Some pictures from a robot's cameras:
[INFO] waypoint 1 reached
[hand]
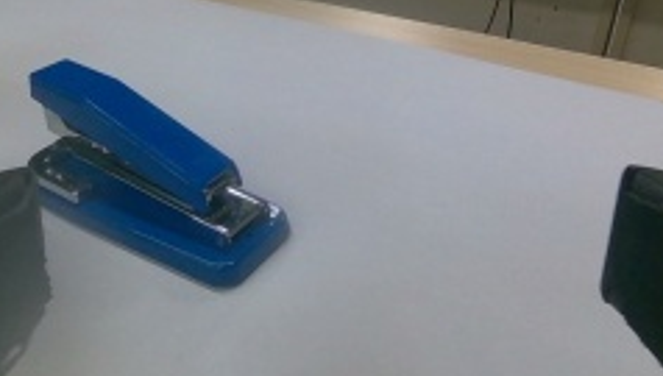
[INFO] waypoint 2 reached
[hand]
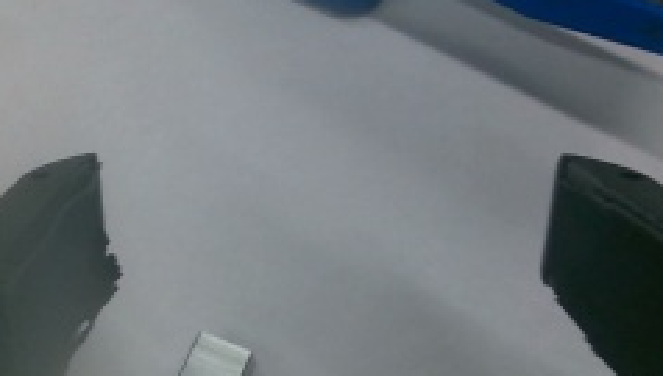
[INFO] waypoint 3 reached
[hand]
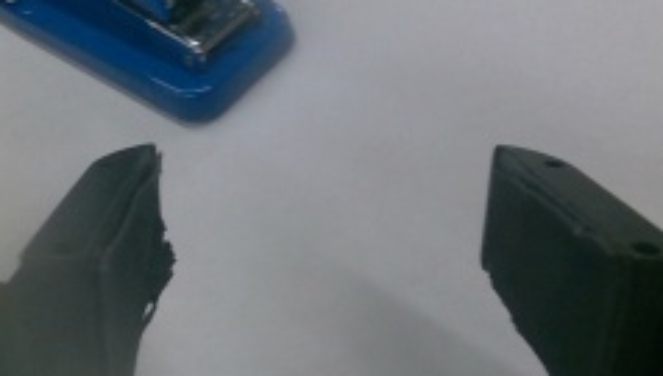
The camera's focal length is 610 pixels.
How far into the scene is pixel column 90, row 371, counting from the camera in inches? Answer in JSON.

{"value_in": 2.7}

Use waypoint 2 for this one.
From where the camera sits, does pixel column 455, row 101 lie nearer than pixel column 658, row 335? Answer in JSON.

{"value": false}

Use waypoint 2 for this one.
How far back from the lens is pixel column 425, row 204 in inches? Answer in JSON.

{"value_in": 6.1}

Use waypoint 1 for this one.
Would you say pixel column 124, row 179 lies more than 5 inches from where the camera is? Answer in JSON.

{"value": true}

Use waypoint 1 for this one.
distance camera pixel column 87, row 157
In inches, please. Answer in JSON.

{"value_in": 10.8}

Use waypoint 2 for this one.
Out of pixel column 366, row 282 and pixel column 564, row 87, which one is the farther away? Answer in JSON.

{"value": "pixel column 564, row 87"}

